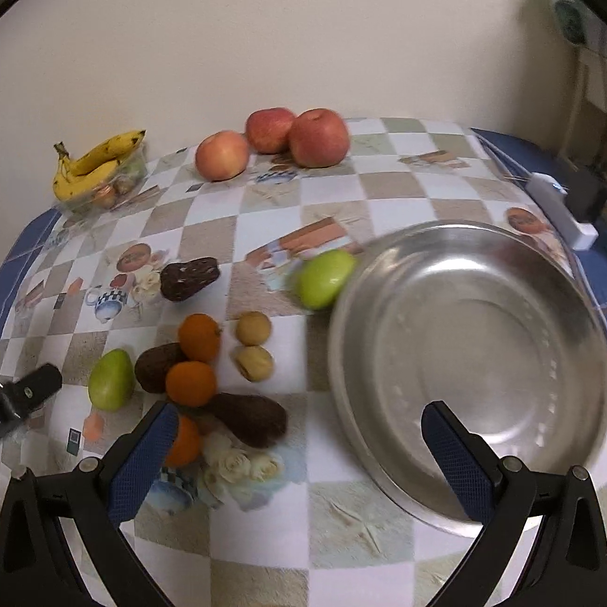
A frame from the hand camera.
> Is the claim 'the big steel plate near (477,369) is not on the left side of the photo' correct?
yes
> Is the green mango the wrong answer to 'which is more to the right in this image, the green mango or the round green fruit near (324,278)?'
yes
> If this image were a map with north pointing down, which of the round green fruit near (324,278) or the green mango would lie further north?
the green mango
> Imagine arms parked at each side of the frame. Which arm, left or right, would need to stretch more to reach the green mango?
right
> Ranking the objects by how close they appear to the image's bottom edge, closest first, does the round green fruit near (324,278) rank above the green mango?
no
